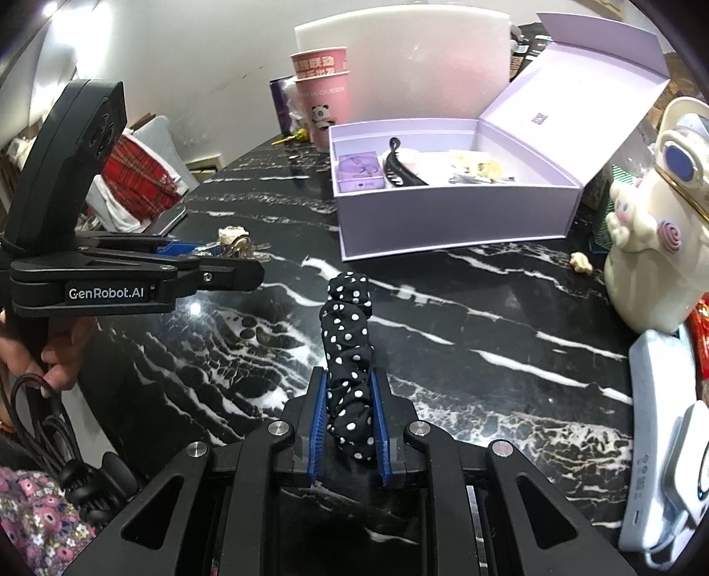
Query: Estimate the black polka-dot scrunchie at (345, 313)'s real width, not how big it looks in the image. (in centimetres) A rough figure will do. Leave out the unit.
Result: 2
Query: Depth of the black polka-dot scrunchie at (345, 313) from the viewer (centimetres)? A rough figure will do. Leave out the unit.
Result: 13
